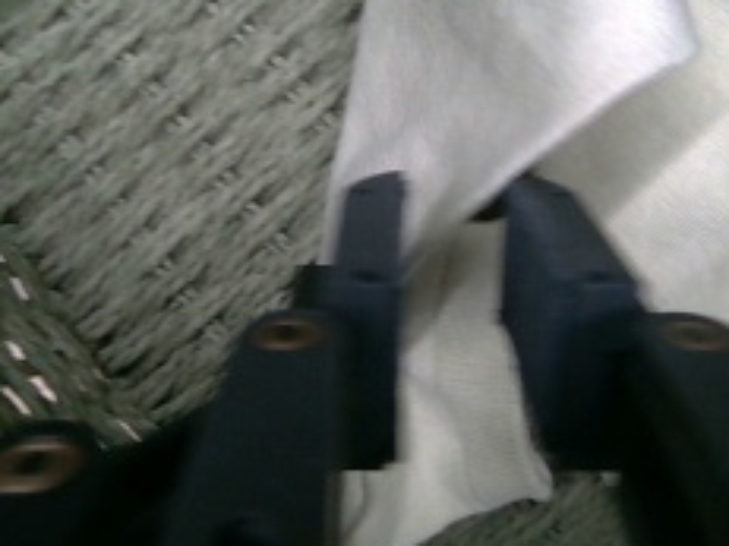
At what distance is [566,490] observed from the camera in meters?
0.159

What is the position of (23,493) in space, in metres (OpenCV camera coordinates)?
(-0.029, 0.019, 0.061)

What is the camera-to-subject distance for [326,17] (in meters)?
0.161

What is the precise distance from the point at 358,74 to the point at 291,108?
0.079 ft

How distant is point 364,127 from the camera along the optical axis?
0.146m

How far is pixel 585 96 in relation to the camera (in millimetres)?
92

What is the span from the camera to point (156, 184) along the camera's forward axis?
0.567 ft

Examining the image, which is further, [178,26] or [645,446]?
[178,26]

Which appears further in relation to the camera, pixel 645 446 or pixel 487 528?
pixel 487 528

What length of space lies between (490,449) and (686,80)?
0.080 meters

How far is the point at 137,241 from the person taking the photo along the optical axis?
175mm

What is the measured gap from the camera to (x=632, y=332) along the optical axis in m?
0.077

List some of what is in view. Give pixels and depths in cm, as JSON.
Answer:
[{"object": "basket floor", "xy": [137, 58], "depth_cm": 17.1}, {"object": "cream cloth", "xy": [623, 58], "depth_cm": 8.9}]

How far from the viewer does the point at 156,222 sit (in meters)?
0.174

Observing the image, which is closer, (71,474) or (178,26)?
(71,474)

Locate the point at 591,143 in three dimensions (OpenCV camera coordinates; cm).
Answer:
(4.0, -2.3, 11.7)

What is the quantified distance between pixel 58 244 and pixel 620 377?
0.148m

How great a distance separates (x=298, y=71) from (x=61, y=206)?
0.070 m
